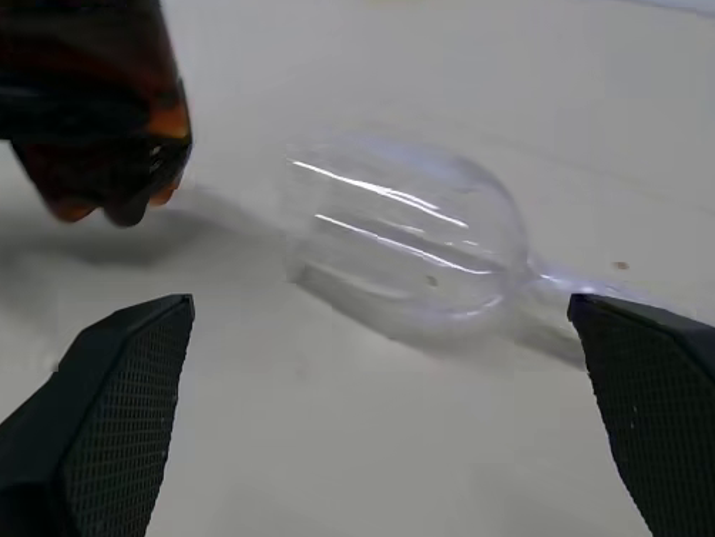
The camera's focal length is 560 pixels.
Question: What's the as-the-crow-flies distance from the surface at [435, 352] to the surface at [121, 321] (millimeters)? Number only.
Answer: 167

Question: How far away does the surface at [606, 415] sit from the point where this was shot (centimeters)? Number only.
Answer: 9.4

